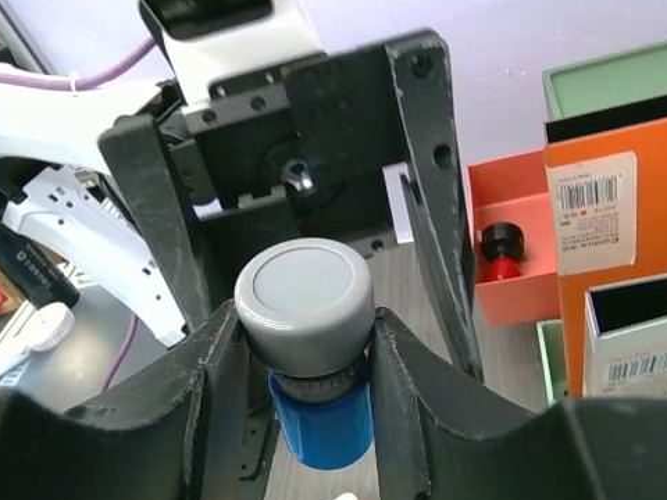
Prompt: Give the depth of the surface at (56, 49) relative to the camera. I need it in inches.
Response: Around 29.3 inches.

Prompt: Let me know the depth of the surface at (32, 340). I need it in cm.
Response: 82.4 centimetres from the camera.

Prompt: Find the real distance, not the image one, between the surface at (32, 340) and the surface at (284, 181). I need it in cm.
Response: About 75.6 centimetres apart.

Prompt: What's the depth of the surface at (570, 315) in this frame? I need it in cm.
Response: It's 34.1 centimetres away.

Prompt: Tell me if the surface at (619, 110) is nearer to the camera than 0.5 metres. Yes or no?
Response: Yes

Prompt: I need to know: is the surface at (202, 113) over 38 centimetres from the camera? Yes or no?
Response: No

